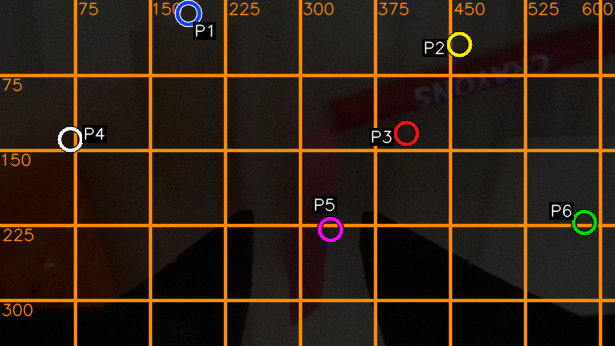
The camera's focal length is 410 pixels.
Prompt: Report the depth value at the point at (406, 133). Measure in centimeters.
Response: 11.1

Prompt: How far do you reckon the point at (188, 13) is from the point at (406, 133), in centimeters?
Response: 6.3

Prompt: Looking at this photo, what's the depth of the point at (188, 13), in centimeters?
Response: 9.5

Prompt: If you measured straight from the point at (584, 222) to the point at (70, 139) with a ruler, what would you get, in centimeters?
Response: 14.8

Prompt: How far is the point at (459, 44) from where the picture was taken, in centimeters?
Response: 10.3

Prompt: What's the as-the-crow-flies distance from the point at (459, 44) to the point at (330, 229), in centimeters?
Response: 6.0

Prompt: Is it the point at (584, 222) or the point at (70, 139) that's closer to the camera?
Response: point at (70, 139)

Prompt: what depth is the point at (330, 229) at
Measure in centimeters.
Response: 12.0

